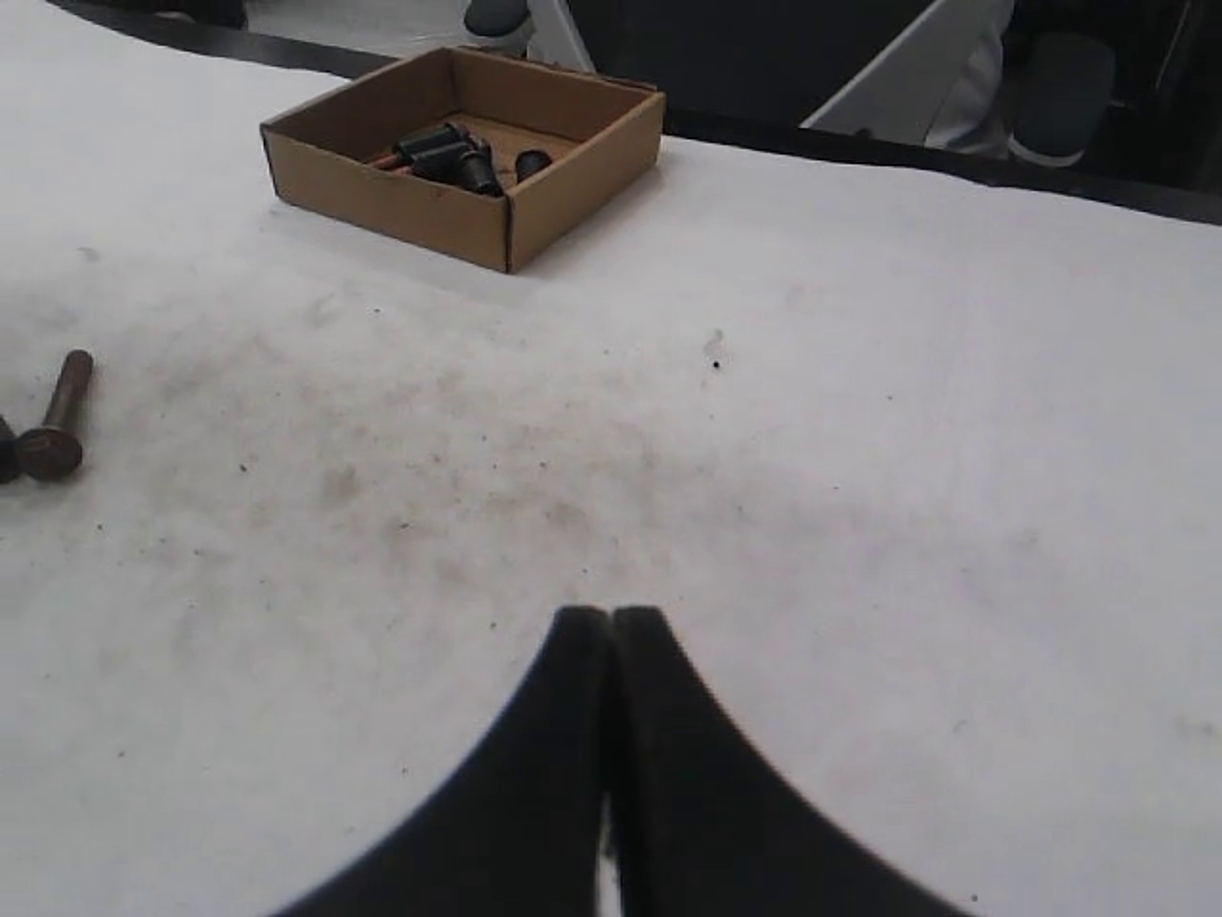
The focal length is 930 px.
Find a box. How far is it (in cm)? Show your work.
Position in the image: (573, 182)
Edges: (278, 115), (625, 190)
Apparent size = √((625 - 278)² + (190 - 115)²) = 355 px
Physical size ≈ 18.3 cm
Depth = focal length × physical size / apparent size = 930 × 18.3 / 355 = 47.9 cm
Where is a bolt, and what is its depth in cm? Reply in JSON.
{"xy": [58, 413], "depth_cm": 34.1}
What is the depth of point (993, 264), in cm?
46.4
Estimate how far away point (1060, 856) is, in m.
0.23
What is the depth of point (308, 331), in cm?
40.3
